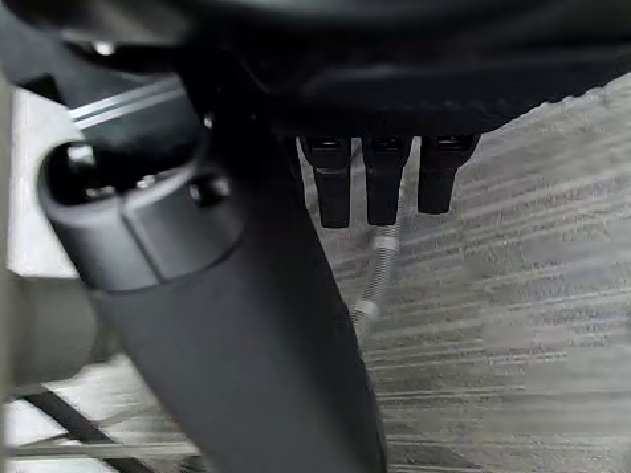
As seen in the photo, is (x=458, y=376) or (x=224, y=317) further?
(x=458, y=376)

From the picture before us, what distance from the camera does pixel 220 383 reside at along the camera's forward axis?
6.2 cm

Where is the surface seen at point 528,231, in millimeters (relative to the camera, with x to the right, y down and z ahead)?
(300, -8, 536)

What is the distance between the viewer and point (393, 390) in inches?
25.66

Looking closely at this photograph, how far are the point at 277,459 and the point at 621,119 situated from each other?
59.9cm

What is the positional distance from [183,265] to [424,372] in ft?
2.085

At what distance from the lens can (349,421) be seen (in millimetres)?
71

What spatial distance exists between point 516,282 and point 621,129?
0.785 ft

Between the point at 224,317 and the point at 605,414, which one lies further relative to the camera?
the point at 605,414

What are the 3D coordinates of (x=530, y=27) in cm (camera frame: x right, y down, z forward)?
(2.4, -2.4, 4.4)

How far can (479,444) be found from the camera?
1.838ft

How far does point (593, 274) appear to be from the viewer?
1.587ft

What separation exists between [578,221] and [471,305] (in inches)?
7.40

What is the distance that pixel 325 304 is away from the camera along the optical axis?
66mm

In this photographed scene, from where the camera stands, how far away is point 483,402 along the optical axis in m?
0.561

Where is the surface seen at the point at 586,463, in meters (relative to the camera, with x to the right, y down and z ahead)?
(0.351, 0.295, 0.477)

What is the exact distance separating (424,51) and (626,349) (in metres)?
0.578

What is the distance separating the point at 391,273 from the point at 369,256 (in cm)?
5.0

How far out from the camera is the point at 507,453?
1.758 feet

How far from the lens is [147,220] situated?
5.0 cm

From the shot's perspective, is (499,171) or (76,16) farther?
(499,171)
